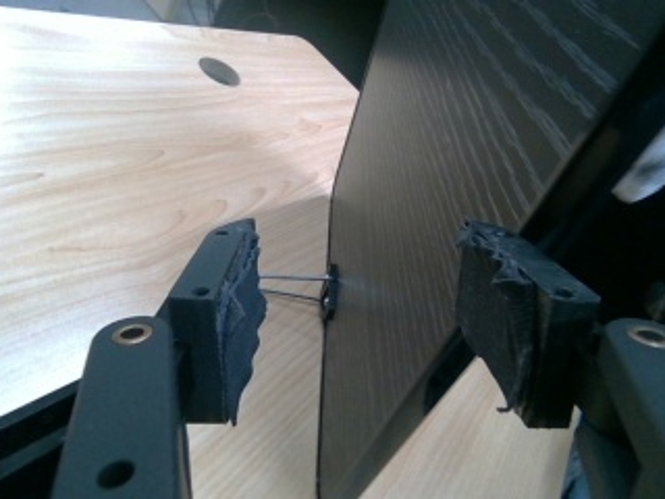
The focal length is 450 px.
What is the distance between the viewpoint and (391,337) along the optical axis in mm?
188

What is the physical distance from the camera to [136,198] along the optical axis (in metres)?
0.316

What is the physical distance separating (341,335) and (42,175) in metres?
0.220

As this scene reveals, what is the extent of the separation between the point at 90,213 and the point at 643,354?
0.304 metres

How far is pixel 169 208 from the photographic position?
12.88 inches

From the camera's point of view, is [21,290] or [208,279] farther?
[21,290]

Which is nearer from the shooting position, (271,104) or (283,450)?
(283,450)

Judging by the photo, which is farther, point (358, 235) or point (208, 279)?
point (358, 235)

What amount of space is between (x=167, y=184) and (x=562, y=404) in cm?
32.1

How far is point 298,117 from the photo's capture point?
526mm

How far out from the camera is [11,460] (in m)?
0.058

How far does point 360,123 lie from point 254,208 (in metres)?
0.112

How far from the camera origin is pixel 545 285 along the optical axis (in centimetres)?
7.7

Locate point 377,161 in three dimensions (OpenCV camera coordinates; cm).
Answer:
(2.8, -5.6, 28.6)

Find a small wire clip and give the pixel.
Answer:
(331, 292)

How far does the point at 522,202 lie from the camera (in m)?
0.098

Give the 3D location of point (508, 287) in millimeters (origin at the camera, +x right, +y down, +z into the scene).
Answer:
(31, 7, 82)

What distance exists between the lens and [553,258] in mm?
96
